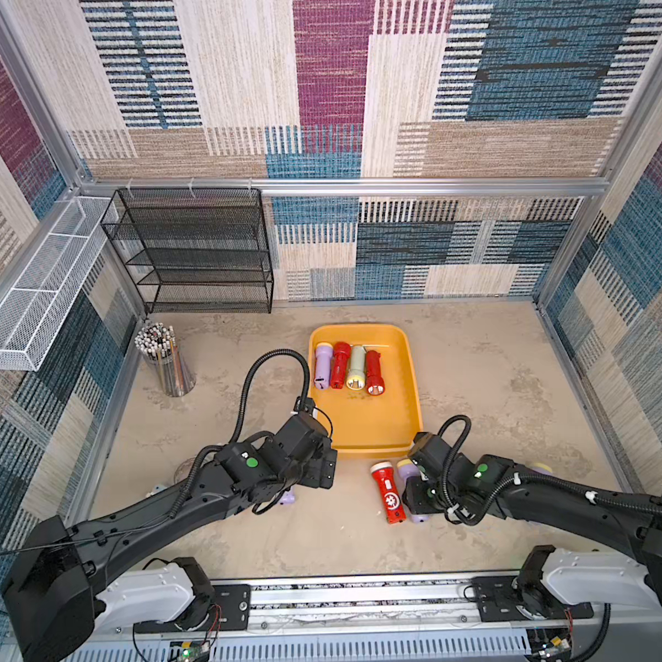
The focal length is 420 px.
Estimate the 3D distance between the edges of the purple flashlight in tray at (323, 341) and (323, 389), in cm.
13.1
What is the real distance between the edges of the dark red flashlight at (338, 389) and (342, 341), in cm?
13.0
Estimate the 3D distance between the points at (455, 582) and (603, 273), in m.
0.77
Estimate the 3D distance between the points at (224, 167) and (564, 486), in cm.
88.2
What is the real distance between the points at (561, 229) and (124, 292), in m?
1.19
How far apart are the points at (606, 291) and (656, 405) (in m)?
0.28
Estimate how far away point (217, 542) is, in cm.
82.2
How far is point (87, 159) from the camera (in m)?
0.91
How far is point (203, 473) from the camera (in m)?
0.53
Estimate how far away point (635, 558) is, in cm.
46.9
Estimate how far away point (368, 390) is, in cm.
100.2
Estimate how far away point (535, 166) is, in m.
0.95
